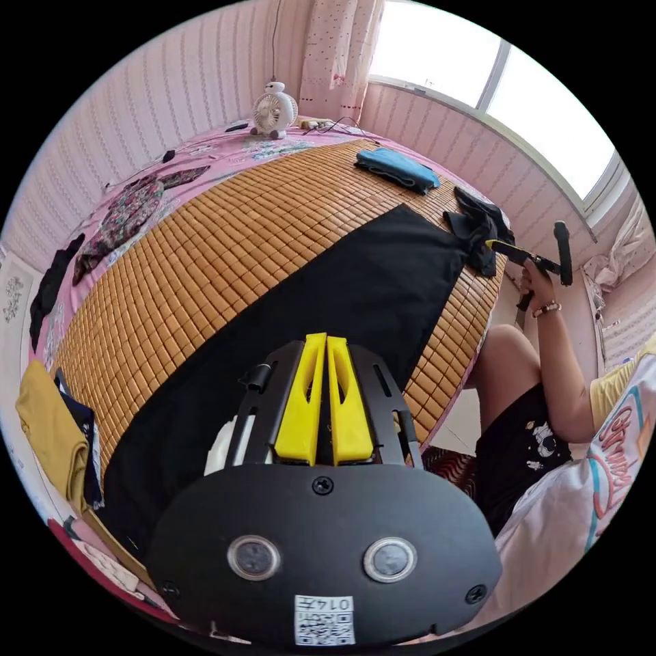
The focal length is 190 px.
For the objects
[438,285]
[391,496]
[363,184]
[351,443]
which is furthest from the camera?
[363,184]

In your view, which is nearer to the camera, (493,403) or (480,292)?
(493,403)

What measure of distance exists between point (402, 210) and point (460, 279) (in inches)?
9.43

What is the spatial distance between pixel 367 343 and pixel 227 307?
245 millimetres

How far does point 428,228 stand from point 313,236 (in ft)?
0.995

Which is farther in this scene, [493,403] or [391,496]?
[493,403]

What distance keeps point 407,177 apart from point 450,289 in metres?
0.416

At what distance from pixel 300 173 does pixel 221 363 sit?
584 millimetres

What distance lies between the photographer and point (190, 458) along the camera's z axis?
19.9 centimetres

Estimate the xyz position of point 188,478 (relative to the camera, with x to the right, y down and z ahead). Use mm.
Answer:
(-207, 210, 186)

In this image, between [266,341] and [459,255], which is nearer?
[266,341]

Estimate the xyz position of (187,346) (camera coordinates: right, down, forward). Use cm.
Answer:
(-24.4, 1.9, 27.5)

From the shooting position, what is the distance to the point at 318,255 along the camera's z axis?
0.352 meters

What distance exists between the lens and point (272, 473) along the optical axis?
0.156 feet

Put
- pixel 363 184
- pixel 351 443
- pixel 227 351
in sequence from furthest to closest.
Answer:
pixel 363 184
pixel 227 351
pixel 351 443

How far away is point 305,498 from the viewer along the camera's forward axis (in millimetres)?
42

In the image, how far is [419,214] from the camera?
17.39 inches

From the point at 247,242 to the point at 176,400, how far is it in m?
0.327

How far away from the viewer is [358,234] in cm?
38.3

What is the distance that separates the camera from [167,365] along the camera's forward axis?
10.14 inches

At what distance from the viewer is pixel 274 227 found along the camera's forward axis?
37.6cm

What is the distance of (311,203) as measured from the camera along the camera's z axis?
0.414 meters

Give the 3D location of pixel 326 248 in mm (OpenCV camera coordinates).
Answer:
(-7, -174, 365)
